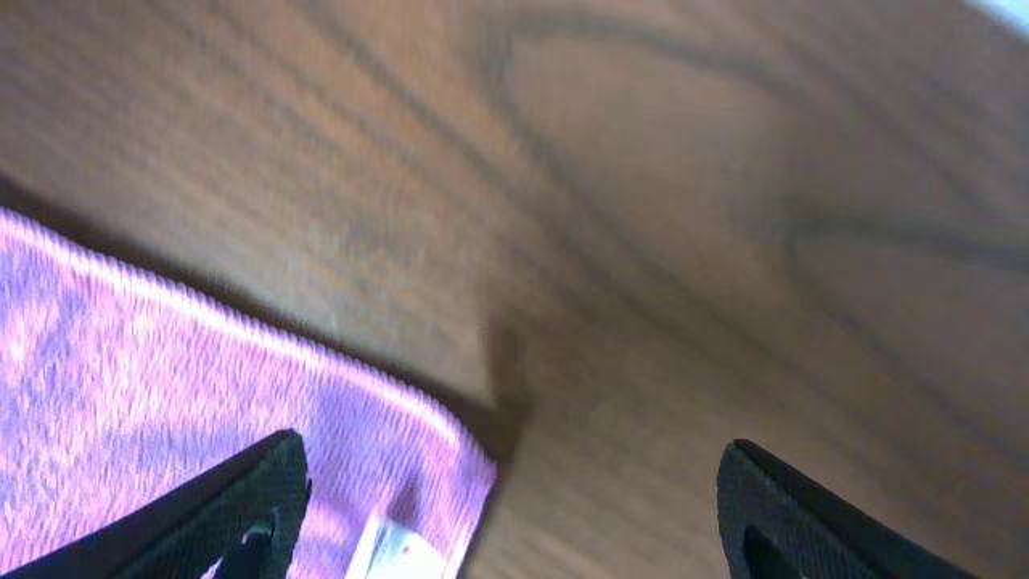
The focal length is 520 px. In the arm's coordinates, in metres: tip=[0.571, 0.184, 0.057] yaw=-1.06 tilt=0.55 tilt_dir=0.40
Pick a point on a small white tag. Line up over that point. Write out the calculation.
Small white tag: at (394, 555)
Going straight down, the gripper lands at: (496, 427)
Gap right in the image ≈ -0.029 m
Gap up in the image ≈ -0.038 m
Image right, in the arm's axes = (cos(yaw), sin(yaw)) = (cos(-1.06), sin(-1.06)) = (0.489, -0.872)
Image up, in the arm's axes = (-sin(yaw), cos(yaw)) = (0.872, 0.489)
Move = gap right × image right + gap up × image up = -0.029 × (0.489, -0.872) + (-0.038) × (0.872, 0.489) = (-0.047, 0.007) m
Target = tip + move = (0.571, 0.184) + (-0.047, 0.007) = (0.524, 0.191) m
Length of the move = √((-0.047)² + 0.007²) = 0.048 m
Lined up before the move (within 0.02 m)? 0.048 ≥ 0.02, so no
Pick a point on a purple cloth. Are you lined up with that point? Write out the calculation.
Purple cloth: at (151, 380)
Going straight down, the gripper lands at: (496, 427)
Gap right in the image ≈ -0.099 m
Gap up in the image ≈ 0.013 m
Image right, in the arm's axes = (cos(yaw), sin(yaw)) = (cos(-1.06), sin(-1.06)) = (0.489, -0.872)
Image up, in the arm's axes = (-sin(yaw), cos(yaw)) = (0.872, 0.489)
Move = gap right × image right + gap up × image up = -0.099 × (0.489, -0.872) + 0.013 × (0.872, 0.489) = (-0.037, 0.093) m
Target = tip + move = (0.571, 0.184) + (-0.037, 0.093) = (0.534, 0.277) m
Length of the move = √((-0.037)² + 0.093²) = 0.100 m
Lined up (within 0.02 m)? 0.100 ≥ 0.02, so no
